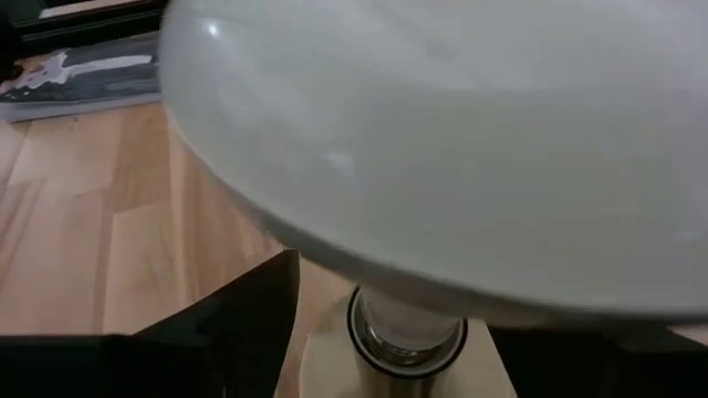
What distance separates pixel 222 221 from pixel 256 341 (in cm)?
19.9

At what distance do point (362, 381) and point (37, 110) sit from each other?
16.34 inches

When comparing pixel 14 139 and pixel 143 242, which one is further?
pixel 14 139

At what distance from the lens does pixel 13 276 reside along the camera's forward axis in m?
0.233

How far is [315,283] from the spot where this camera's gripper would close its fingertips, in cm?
11.8

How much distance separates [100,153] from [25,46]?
28.7 cm

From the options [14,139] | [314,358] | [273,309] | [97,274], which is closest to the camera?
[273,309]

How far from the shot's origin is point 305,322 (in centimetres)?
20.1

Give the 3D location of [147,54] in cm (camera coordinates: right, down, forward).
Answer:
(-24.8, -17.6, 42.3)

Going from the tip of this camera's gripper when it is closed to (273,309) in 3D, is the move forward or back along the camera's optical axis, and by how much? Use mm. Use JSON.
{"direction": "back", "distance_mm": 30}

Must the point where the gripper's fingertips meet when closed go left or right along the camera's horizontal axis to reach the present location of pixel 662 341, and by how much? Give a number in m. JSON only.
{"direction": "right", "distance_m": 0.041}

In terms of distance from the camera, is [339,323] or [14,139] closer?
[339,323]

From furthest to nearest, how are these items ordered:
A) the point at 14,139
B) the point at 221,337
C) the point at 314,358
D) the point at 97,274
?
the point at 14,139, the point at 97,274, the point at 314,358, the point at 221,337

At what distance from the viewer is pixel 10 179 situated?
298 millimetres

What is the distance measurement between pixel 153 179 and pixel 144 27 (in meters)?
0.318

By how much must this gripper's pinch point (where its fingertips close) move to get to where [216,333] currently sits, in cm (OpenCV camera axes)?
(-3.3, 0.3, -5.1)

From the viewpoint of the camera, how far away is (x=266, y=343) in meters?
0.076

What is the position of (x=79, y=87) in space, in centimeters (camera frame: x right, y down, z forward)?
(-29.5, -12.2, 37.8)

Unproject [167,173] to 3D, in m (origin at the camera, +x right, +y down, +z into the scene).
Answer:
(-0.154, -0.024, 0.291)

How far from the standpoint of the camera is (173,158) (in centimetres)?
30.4

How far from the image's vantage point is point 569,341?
0.222 ft

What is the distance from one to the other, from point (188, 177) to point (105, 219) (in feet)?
0.213

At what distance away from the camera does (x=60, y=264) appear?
23.7cm

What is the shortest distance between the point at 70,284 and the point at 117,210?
2.44 inches

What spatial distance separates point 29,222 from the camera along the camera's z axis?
264 millimetres

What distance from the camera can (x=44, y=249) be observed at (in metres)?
0.247
